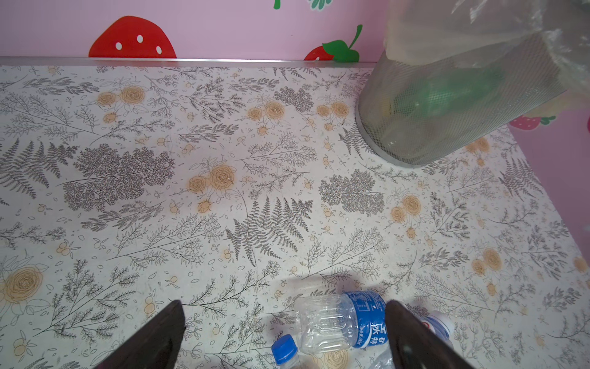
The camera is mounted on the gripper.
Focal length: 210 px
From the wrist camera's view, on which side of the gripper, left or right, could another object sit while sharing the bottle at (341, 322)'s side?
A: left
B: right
B

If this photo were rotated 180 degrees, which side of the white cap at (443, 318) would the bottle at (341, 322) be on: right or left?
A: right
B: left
A

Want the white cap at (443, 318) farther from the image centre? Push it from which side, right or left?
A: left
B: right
A

